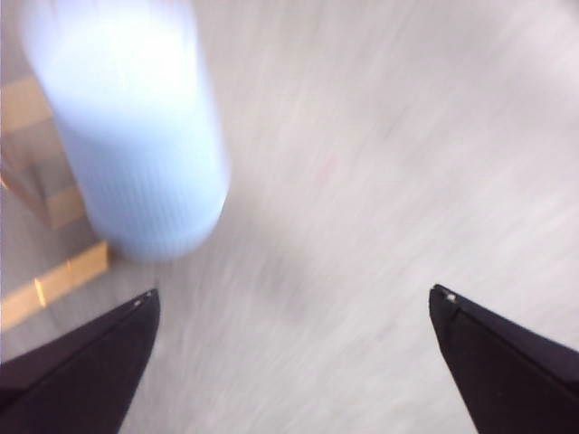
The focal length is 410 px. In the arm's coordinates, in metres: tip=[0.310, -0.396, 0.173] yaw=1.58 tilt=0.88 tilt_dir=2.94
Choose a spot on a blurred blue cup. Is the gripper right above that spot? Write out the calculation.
Blurred blue cup: at (136, 126)
Going straight down, the gripper lands at: (237, 372)
Offset right in the image: about -0.059 m
Offset up in the image: about 0.061 m
Image right, in the arm's axes = (cos(yaw), sin(yaw)) = (cos(1.58), sin(1.58)) = (-0.009, 1.000)
Image up, in the arm's axes = (-sin(yaw), cos(yaw)) = (-1.000, -0.009)
Move = offset right * image right + offset up * image up = -0.059 * (-0.009, 1.000) + 0.061 * (-1.000, -0.009) = (-0.060, -0.060) m
New position = tip + move = (0.310, -0.396) + (-0.060, -0.060) = (0.250, -0.456) m
Distance to move = sqrt((-0.060)^2 + (-0.060)^2) = 0.085 m
Lined up (within 0.02 m)? 0.085 >= 0.02, so no
